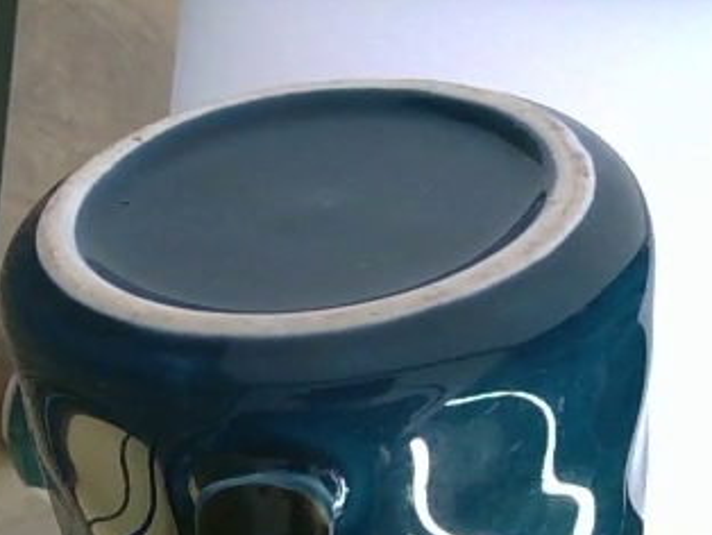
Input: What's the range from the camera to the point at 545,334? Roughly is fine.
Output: 9 cm
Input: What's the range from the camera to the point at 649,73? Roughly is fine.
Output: 80 cm
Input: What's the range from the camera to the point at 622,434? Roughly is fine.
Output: 10 cm
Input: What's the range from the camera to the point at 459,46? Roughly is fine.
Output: 82 cm
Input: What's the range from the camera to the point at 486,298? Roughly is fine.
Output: 9 cm
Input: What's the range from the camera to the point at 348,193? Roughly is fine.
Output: 11 cm
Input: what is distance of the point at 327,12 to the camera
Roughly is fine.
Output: 82 cm
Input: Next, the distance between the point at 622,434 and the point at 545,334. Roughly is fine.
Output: 2 cm
